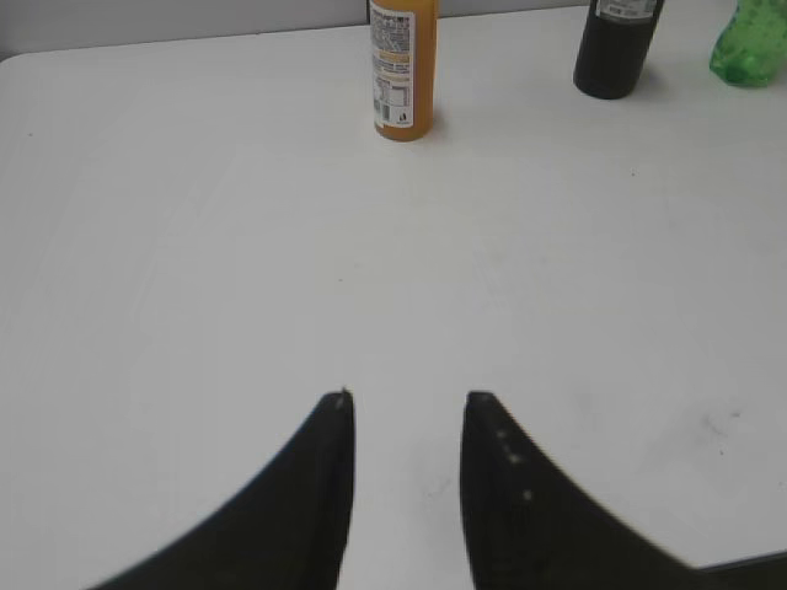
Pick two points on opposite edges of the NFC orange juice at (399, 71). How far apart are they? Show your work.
Physical span ≈ 5.1 cm
Edges: (373, 71), (435, 71)
Span in the image = 435 - 373 = 62 px
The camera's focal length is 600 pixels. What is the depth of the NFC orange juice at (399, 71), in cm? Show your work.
Distance = focal length * physical span / span in the image = 600 * 5.1 / 62 = 49.4 cm
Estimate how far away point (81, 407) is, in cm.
36.5
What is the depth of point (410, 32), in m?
0.45
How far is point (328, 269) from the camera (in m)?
0.43
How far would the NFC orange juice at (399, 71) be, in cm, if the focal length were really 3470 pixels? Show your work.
Distance = focal length * physical span / span in the image = 3470 * 5.1 / 62 = 285.4 cm
